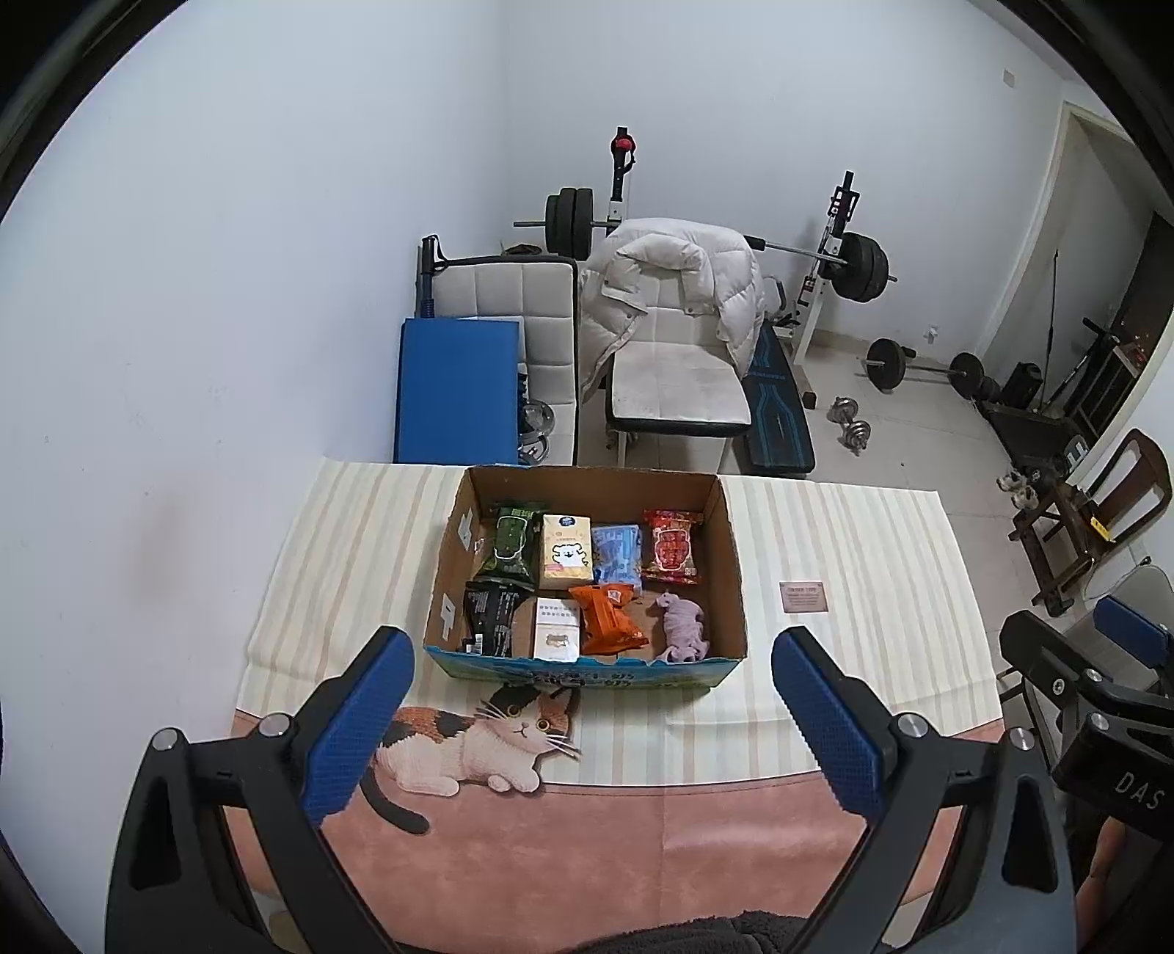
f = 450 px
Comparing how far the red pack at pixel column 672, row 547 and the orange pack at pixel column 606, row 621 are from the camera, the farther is the red pack.
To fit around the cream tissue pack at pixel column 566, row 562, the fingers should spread 65 millimetres.
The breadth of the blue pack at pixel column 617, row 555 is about 62 millimetres.
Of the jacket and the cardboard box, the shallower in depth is the cardboard box.
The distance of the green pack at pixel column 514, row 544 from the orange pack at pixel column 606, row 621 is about 155 millimetres.
